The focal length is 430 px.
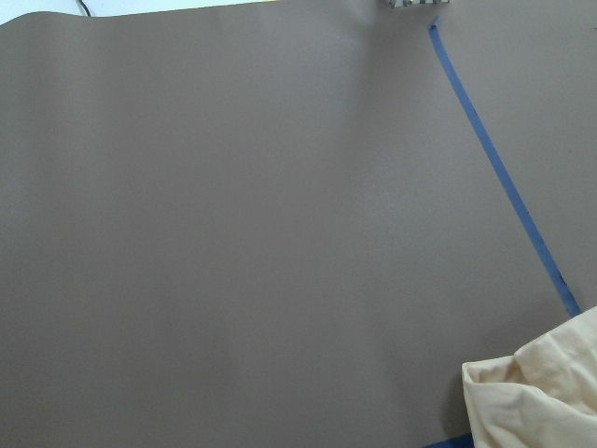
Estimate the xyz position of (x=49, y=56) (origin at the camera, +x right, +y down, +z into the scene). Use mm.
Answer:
(-210, -143, 363)

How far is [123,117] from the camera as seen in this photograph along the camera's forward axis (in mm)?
346

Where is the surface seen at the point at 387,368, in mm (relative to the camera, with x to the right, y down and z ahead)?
(58, 93, 284)

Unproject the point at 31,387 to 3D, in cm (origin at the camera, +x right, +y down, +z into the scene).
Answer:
(-16.0, 9.6, 25.8)

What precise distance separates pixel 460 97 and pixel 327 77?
0.12 metres

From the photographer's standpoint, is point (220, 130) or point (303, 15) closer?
point (220, 130)

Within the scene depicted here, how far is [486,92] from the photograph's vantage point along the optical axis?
396 mm

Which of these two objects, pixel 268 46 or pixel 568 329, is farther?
pixel 268 46

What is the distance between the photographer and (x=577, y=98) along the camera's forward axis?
1.327 ft

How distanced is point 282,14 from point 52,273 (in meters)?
0.30

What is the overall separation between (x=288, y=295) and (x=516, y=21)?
1.225ft

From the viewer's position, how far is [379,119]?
370 millimetres

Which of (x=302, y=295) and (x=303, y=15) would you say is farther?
(x=303, y=15)

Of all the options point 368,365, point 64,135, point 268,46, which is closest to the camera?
point 368,365

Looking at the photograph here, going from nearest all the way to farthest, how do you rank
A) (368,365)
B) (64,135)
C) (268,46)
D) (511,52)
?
(368,365) → (64,135) → (268,46) → (511,52)

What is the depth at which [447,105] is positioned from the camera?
385mm

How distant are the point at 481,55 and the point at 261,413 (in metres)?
0.37

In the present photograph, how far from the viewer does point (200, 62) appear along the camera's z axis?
0.38 metres

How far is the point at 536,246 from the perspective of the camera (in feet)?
1.09

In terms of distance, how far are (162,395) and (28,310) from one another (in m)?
0.10

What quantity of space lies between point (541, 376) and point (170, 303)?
0.25 meters

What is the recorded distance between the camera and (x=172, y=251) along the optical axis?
0.993ft

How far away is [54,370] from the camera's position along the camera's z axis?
26.3cm
